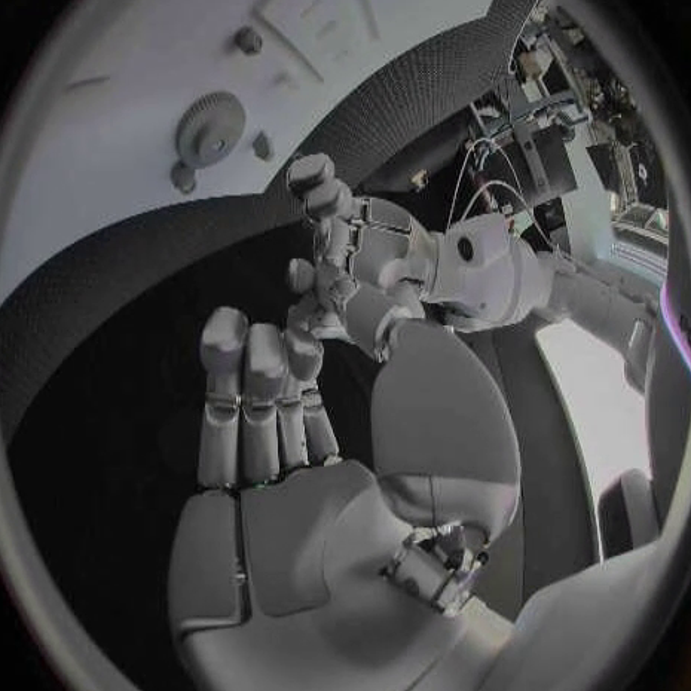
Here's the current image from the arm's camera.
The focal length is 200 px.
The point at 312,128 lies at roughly 20.1 centimeters from the camera.
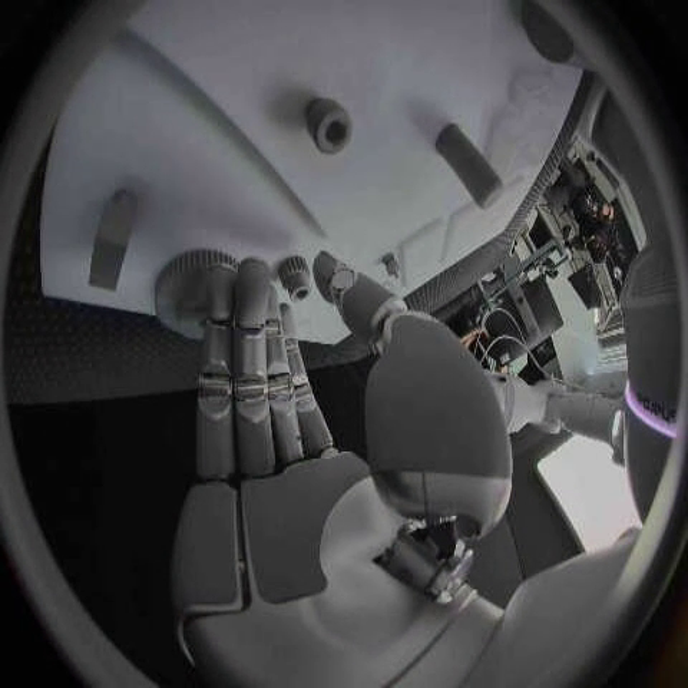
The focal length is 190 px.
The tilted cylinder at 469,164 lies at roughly 6.2 centimeters from the camera.
